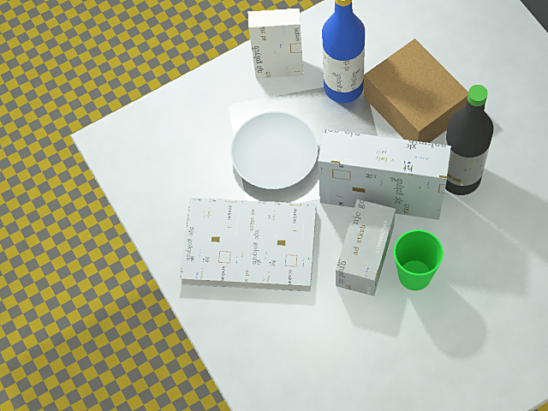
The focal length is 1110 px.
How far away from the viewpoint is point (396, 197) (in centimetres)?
194.3

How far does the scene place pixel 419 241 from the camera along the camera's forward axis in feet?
6.241

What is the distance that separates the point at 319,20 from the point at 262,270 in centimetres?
54.6

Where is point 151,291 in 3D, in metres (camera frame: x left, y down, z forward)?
(0.299, 0.211, 2.727)

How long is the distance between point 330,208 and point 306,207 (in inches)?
2.09

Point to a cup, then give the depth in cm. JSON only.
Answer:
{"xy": [417, 258], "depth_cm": 195.4}

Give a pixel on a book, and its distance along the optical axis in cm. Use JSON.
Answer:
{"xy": [248, 244], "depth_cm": 196.6}

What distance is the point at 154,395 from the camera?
261.8cm

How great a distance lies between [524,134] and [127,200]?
2.439 feet

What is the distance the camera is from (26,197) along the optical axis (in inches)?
112.40

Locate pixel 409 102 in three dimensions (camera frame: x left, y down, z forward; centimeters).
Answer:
(-24.5, -18.6, 200.6)

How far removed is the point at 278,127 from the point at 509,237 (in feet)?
1.542

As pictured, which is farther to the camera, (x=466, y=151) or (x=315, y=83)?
(x=315, y=83)

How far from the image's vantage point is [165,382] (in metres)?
2.630

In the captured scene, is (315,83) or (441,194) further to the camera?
(315,83)

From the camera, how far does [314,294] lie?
195.2cm

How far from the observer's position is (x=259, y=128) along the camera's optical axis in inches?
81.90

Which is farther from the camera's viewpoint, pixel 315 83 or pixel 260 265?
pixel 315 83

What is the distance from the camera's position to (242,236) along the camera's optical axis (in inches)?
77.68
